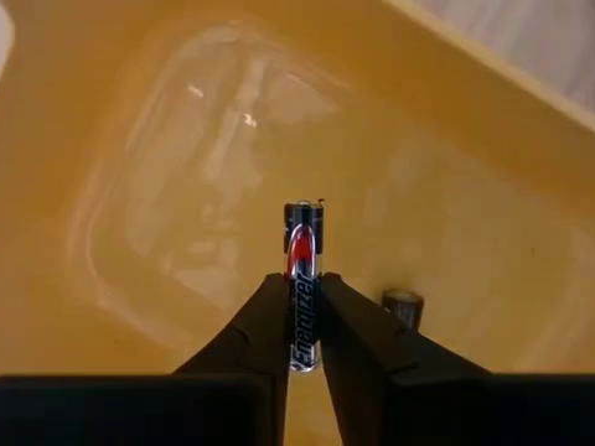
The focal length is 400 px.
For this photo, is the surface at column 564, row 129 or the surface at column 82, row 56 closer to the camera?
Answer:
The surface at column 82, row 56.
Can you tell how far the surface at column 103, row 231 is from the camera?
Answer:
Roughly 14.1 cm.
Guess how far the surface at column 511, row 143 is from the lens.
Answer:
Roughly 14.7 cm.
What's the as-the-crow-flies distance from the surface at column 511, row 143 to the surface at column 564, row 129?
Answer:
Roughly 1.9 cm.
